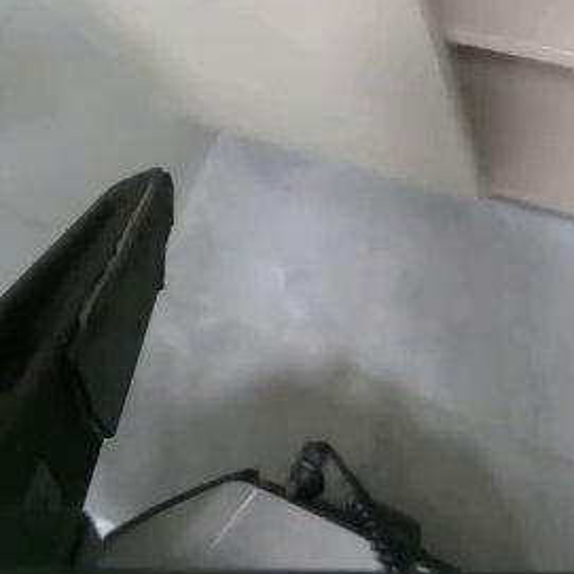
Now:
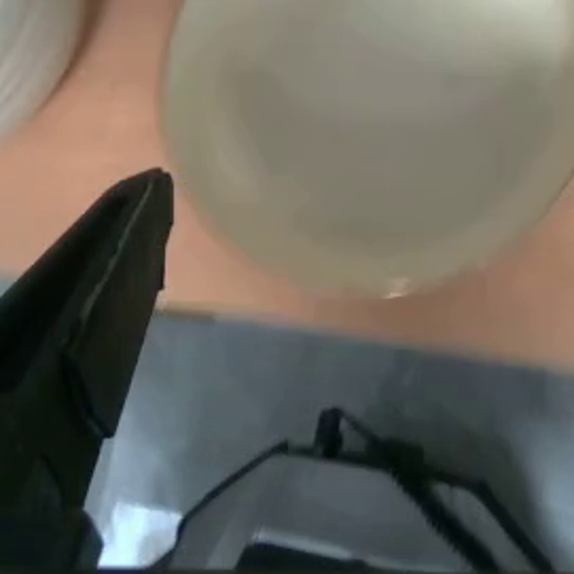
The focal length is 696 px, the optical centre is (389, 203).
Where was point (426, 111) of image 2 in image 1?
out of view
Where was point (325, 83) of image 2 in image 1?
out of view
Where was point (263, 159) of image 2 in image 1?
out of view
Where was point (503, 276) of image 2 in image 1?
out of view
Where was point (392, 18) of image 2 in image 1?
out of view
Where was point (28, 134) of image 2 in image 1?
out of view
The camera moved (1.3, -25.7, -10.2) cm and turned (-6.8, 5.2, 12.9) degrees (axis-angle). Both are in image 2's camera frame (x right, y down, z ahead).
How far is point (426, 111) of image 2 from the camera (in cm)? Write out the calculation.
Same point in image 1: out of view, so can't triangulate
Estimated depth ~ 24.5 cm
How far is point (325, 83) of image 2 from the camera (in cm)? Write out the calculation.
Same point in image 1: out of view, so can't triangulate
Estimated depth ~ 25.5 cm
